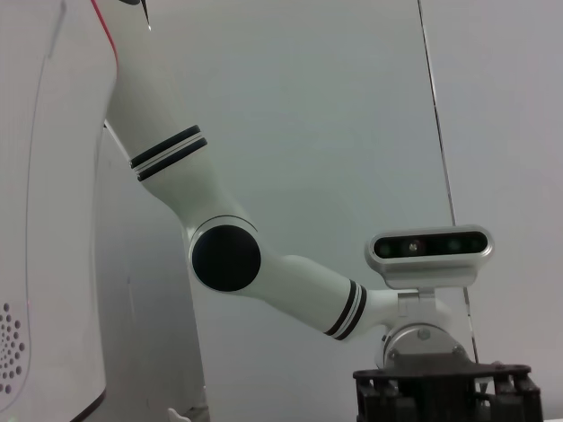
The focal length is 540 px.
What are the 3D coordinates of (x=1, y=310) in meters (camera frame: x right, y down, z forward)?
(-0.120, 0.043, 0.236)

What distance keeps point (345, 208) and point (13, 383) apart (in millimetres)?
558

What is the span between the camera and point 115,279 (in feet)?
6.648

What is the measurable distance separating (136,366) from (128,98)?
5.756 ft

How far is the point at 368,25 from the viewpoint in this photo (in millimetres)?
751

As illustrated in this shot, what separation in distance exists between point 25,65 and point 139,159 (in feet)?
0.614

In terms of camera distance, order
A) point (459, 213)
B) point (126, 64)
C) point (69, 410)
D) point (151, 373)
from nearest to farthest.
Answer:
point (69, 410)
point (126, 64)
point (459, 213)
point (151, 373)

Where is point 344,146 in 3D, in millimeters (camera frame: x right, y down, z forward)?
(87, -89, 753)

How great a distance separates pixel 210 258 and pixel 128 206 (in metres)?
1.648

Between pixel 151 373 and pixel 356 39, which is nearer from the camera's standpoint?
pixel 356 39

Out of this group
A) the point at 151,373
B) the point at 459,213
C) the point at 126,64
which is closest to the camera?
the point at 126,64

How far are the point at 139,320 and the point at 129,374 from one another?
20.2 cm

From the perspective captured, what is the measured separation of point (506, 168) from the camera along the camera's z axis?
72.4cm

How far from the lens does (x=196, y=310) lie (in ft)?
2.608

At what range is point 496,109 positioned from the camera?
727 millimetres

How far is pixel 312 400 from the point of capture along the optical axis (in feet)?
2.509

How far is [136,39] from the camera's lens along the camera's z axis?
433 mm

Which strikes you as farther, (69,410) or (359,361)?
(359,361)

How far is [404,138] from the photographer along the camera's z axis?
0.742 meters

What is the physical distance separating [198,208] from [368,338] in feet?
1.254

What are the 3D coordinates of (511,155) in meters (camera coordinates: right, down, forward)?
(0.304, -0.073, 0.723)

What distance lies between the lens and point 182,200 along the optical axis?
1.563ft

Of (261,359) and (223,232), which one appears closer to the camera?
(223,232)
